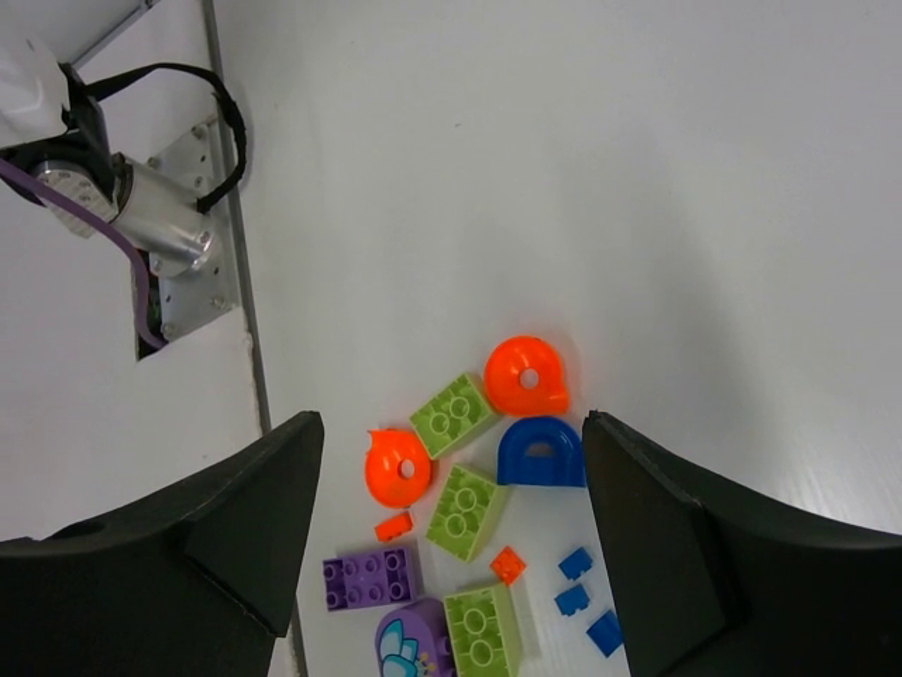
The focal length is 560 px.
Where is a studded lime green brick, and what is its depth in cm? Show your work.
Position in the image: (484, 631)
Edges: (452, 640), (518, 627)
Size in the image = √((518 - 452)² + (640 - 627)²) = 67 px
Actual size ≈ 3.7 cm
Depth = focal length · actual size / size in the image = 560 · 3.7 / 67 = 30.9 cm
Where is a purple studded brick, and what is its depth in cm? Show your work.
Position in the image: (377, 577)
Edges: (366, 553), (372, 605)
Size in the image = √((372 - 366)² + (605 - 553)²) = 52 px
Actual size ≈ 3.0 cm
Depth = focal length · actual size / size in the image = 560 · 3.0 / 52 = 32.3 cm
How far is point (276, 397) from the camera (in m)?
0.42
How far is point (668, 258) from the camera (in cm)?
31.5
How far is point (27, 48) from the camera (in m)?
0.33
